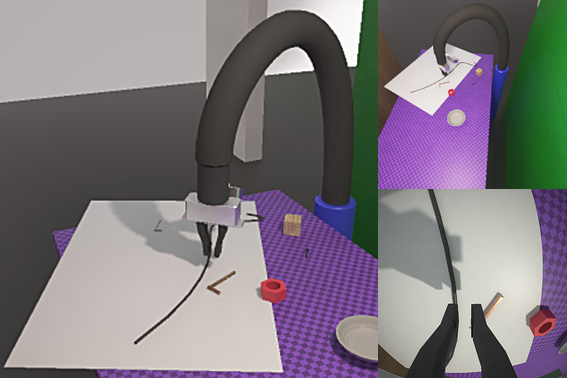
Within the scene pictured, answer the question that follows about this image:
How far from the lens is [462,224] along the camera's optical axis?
0.097m

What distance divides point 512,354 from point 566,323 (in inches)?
5.30

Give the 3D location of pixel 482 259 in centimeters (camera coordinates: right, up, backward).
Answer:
(1.1, 2.5, -11.2)

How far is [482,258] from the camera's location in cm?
11.2

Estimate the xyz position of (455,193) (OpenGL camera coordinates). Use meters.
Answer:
(-0.015, 0.087, -0.082)

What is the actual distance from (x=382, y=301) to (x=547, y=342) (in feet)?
1.099

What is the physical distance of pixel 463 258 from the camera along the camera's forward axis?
11.1cm

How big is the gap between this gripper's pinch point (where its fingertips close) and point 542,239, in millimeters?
115

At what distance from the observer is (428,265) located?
0.114 metres

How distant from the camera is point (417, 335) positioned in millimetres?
167

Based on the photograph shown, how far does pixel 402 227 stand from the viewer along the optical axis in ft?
0.307

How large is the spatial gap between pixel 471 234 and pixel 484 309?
92mm

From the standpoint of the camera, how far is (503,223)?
0.096 meters

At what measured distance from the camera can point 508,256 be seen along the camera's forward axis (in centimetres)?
11.1

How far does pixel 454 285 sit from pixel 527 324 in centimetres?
13.1

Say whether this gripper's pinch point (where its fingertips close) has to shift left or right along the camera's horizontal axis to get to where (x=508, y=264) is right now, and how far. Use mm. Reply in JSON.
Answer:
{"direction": "right", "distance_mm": 46}

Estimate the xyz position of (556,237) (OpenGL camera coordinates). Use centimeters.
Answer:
(10.2, 5.5, -10.0)

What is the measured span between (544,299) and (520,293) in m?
0.047

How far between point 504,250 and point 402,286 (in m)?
0.128

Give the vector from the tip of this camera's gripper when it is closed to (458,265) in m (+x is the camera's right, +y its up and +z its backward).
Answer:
(-0.008, 0.046, -0.017)

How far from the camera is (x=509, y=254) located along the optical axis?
0.110 metres
